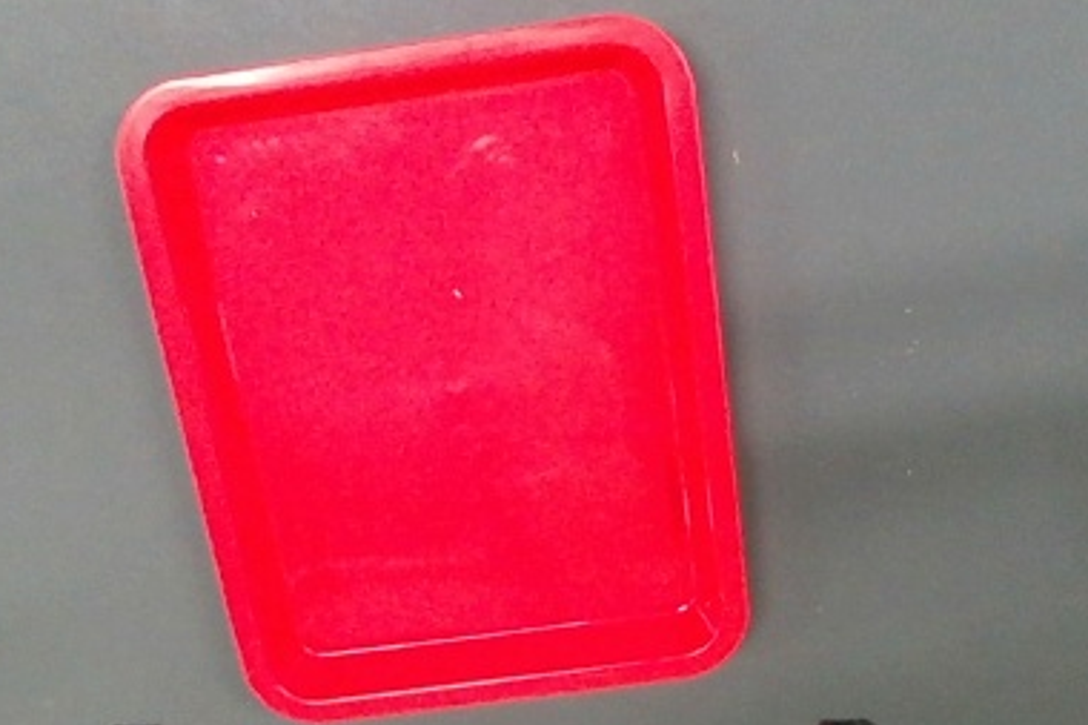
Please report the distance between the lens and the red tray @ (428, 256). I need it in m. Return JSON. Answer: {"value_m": 0.540}
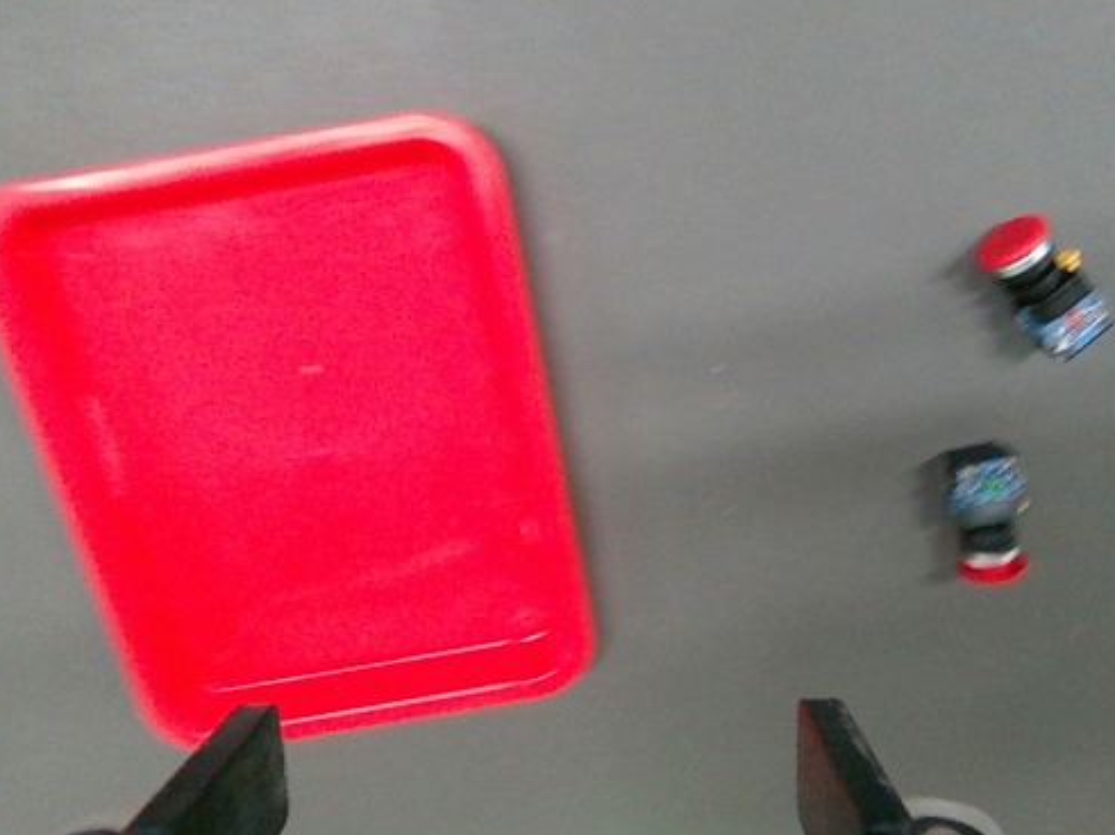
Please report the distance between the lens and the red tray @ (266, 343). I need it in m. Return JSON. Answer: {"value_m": 0.472}
